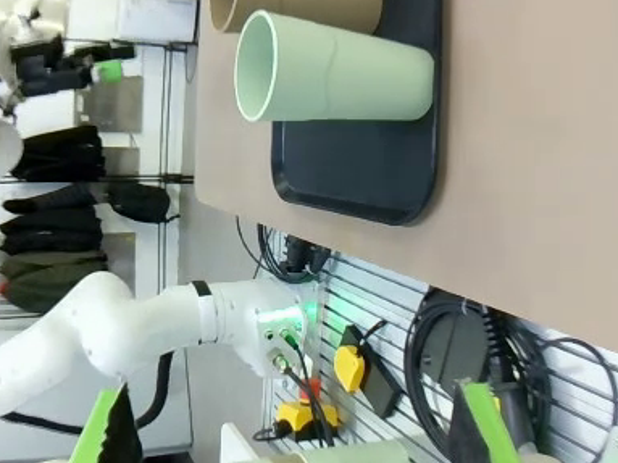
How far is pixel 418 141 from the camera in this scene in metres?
0.518

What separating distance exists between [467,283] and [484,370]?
0.208 meters

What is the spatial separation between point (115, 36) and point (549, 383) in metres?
4.110

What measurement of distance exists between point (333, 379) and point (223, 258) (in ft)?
8.800

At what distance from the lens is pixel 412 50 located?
483 millimetres

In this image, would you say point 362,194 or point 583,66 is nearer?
point 583,66

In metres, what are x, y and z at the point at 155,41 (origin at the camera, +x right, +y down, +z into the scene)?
(-1.102, -1.386, 4.006)

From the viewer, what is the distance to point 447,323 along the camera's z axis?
2.259 feet

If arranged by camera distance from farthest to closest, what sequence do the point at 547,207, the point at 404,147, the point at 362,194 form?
the point at 362,194
the point at 404,147
the point at 547,207

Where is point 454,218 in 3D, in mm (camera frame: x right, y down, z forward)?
(122, -11, 482)

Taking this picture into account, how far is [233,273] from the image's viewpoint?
3.421 m

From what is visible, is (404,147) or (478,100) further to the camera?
(404,147)

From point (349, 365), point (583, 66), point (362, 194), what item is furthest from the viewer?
point (349, 365)

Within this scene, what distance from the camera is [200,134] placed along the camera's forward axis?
1.120 meters

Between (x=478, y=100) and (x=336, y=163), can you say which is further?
(x=336, y=163)

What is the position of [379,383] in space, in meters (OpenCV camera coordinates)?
(0.103, 0.217, 0.819)

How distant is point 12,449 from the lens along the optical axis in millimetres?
3868

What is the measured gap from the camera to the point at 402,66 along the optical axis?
1.544 feet

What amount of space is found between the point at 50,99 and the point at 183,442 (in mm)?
2919

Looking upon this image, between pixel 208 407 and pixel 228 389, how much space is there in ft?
1.587

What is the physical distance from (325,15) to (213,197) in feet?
1.865

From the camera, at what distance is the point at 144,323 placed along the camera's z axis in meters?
0.904

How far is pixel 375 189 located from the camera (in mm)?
586
